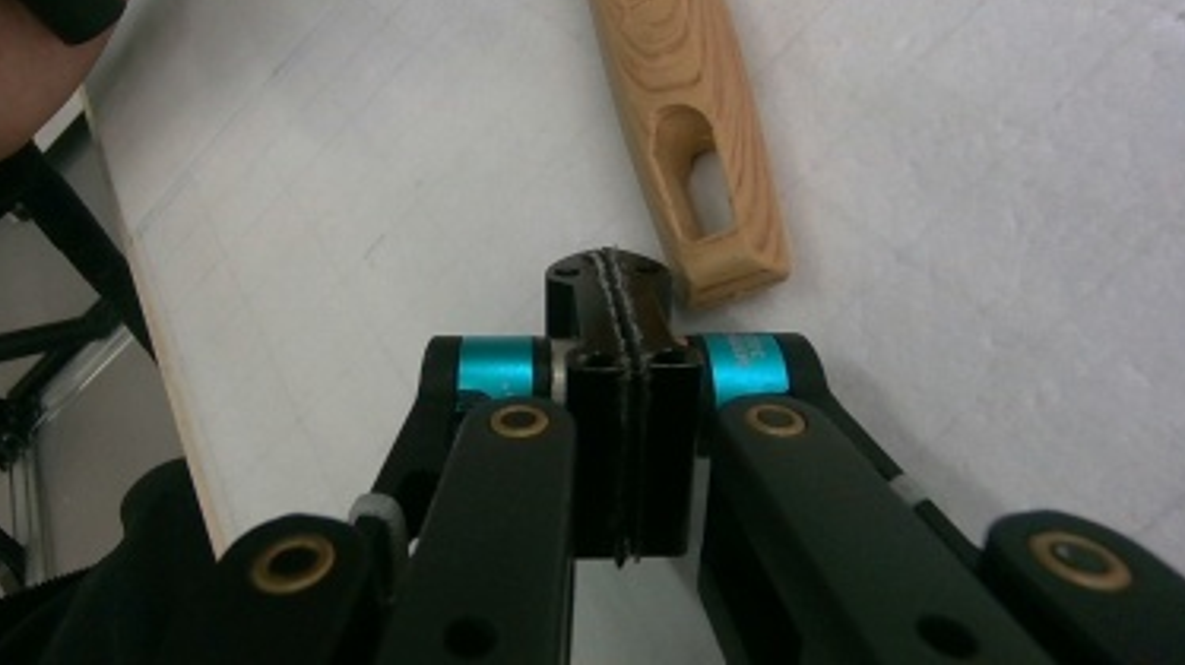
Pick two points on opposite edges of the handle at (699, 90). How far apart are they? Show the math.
True size ~ 2.0 cm
Endpoints: (620, 112), (745, 78)
Apparent size = sqrt((745 - 620)**2 + (112 - 78)**2) = 130 px
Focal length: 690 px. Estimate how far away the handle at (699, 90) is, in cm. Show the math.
Distance from the camera = focal length * true size / apparent size = 690 * 2.0 / 130 = 10.6 cm
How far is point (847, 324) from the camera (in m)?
0.10
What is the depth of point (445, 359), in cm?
8.6
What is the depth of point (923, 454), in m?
0.09
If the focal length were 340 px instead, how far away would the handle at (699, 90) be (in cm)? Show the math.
Distance from the camera = focal length * true size / apparent size = 340 * 2.0 / 130 = 5.2 cm
